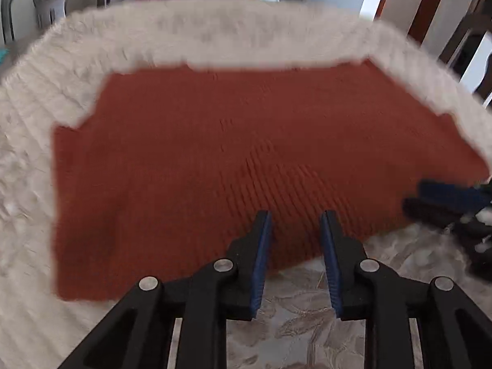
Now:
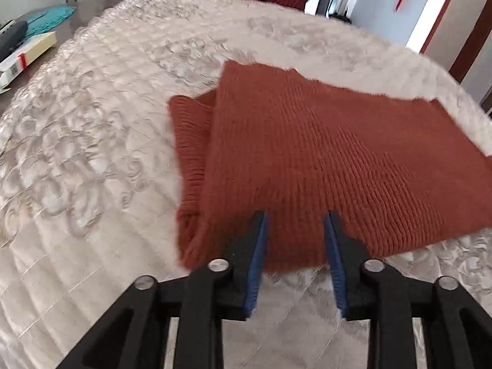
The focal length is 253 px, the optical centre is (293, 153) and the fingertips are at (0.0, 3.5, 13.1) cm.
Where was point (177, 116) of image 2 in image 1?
[56, 145]
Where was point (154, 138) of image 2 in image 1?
[48, 171]
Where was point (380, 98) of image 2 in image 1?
[291, 71]
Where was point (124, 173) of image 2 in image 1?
[27, 212]
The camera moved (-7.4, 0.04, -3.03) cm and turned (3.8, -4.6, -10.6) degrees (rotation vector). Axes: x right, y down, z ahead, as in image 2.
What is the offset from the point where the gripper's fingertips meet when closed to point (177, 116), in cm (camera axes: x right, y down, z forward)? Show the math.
In image 1: (56, 145)
Lens distortion: too large to triangulate
Depth ≈ 16.2 cm
Right of the camera ≈ -8.1 cm
Down from the camera ≈ -2.6 cm
Offset = (right, down, depth) - fingertips = (-8.1, -2.6, 16.2) - (0.0, 3.5, 13.1) = (-8.1, -6.1, 3.1) cm
Between the fingers? no
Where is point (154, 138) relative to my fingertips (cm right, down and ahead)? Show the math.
In image 1: (48, 171)
Lens distortion: too large to triangulate
Depth ≈ 16.9 cm
Right of the camera ≈ -10.5 cm
Down from the camera ≈ -1.1 cm
Offset = (right, down, depth) - fingertips = (-10.5, -1.1, 16.9) - (0.0, 3.5, 13.1) = (-10.5, -4.6, 3.8) cm
Between the fingers? no
